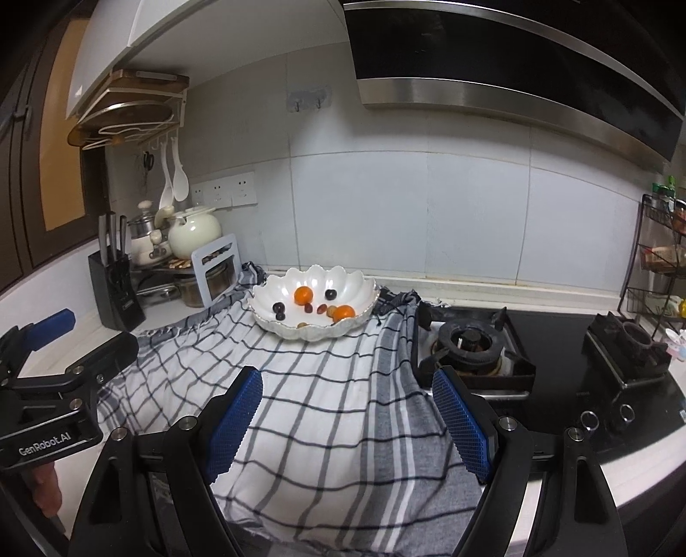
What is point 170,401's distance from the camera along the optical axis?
0.346 metres

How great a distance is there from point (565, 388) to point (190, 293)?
876 millimetres

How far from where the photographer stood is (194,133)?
0.633m

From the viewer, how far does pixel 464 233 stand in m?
0.584

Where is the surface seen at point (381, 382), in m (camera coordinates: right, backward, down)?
(0.059, -0.383, 0.158)

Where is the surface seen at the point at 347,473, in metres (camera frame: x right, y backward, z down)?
(0.004, -0.249, 0.228)

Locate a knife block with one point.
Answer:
(113, 292)

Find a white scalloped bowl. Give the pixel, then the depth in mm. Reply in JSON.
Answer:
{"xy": [344, 281], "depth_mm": 665}

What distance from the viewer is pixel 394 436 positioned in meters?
0.288

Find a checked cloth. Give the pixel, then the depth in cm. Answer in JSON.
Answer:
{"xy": [309, 378], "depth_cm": 41.2}

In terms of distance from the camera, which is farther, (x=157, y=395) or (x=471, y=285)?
(x=471, y=285)

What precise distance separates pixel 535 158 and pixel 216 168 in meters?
0.847

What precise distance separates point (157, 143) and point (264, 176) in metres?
0.370

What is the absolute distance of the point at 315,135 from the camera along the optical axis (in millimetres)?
576

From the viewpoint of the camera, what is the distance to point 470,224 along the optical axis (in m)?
0.572

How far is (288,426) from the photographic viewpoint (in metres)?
0.322

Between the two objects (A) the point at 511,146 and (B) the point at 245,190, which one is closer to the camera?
(A) the point at 511,146

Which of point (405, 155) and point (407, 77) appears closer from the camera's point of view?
point (407, 77)

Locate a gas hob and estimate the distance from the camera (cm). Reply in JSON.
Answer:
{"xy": [471, 343], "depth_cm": 39.6}

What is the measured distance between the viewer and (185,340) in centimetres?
50.7

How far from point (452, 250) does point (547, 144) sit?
1.249 ft
